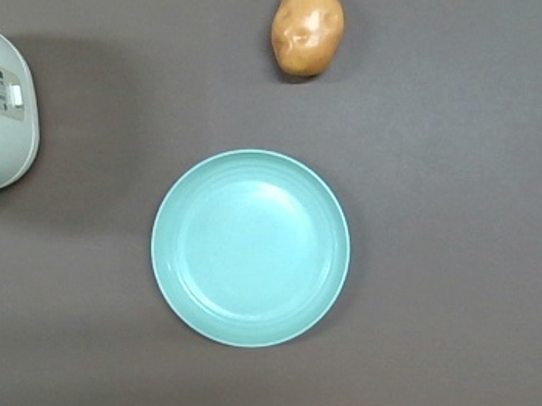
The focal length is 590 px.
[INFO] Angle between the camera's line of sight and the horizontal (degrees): 87 degrees
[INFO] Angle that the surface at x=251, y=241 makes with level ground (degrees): 1 degree
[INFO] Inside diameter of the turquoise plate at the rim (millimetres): 184mm
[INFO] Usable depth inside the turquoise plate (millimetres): 13mm
